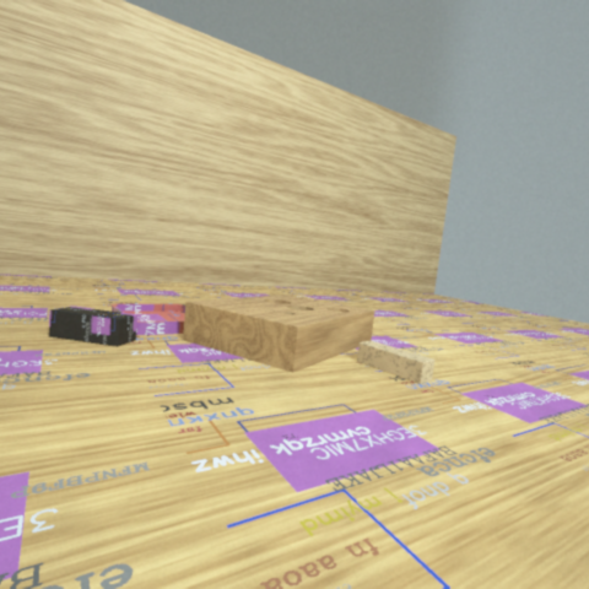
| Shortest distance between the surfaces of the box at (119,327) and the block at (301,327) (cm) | 5 |
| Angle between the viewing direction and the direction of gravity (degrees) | 83 |
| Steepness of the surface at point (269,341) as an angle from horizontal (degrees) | 90 |
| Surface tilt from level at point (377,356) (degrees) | 89 |
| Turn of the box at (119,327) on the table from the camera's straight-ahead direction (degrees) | 80 |
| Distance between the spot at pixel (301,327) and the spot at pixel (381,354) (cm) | 9 |
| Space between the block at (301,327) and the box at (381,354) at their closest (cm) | 3 |
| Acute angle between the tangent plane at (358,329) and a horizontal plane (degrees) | 90 |
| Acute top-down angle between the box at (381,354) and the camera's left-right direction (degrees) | 49 |
